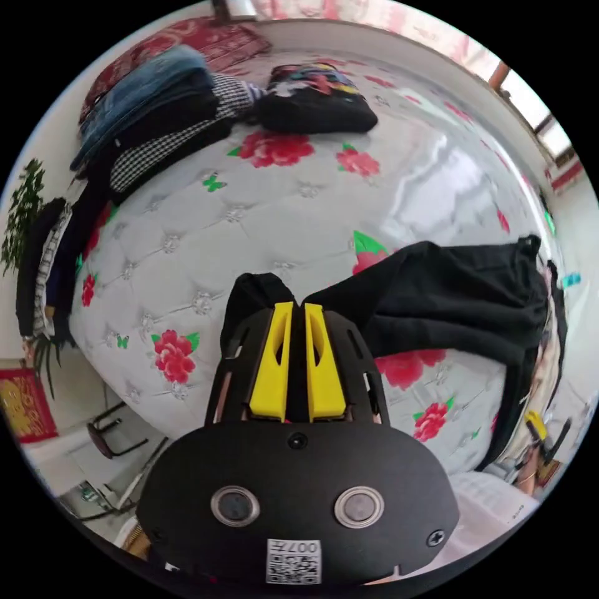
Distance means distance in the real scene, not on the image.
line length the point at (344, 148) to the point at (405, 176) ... 13.8 cm
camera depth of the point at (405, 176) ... 26.5 cm
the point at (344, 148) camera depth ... 26.7 cm
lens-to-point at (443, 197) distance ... 26.4 cm
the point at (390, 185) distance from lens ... 26.1 cm
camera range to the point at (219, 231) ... 24.5 cm
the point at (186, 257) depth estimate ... 24.0 cm
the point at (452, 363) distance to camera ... 23.2 cm
